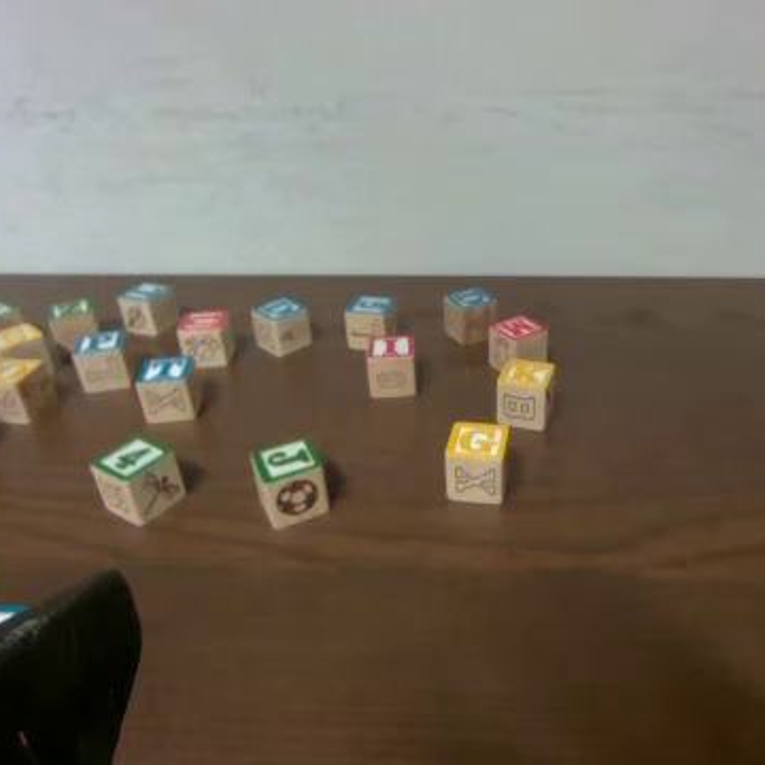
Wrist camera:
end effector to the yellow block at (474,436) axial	24.1 cm
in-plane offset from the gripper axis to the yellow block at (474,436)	0.2 cm to the left; 10.4 cm down
